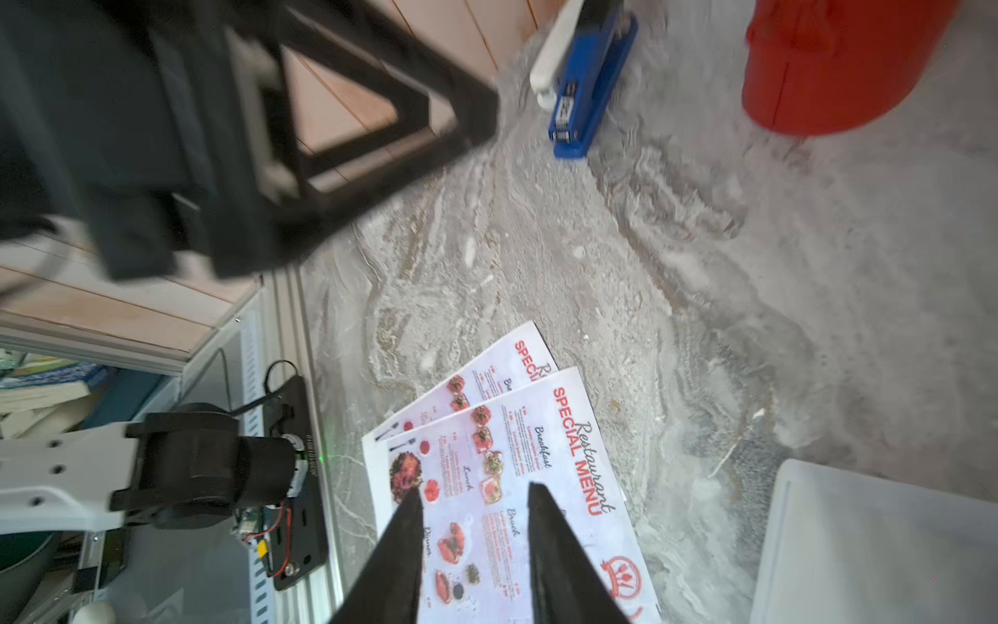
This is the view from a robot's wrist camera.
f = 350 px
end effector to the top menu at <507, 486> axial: 11.9 cm
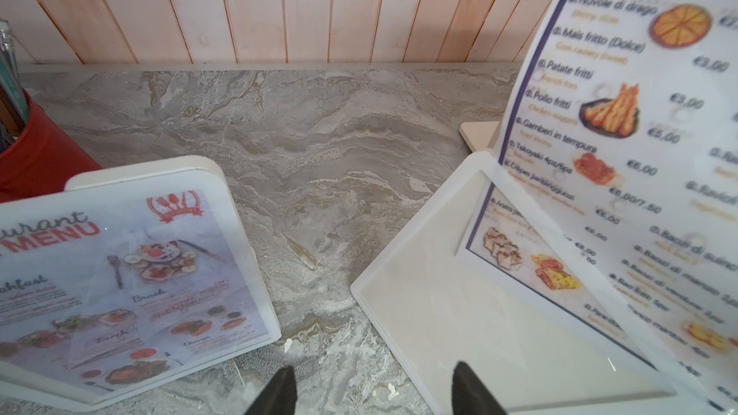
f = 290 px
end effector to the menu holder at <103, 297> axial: 5.9 cm
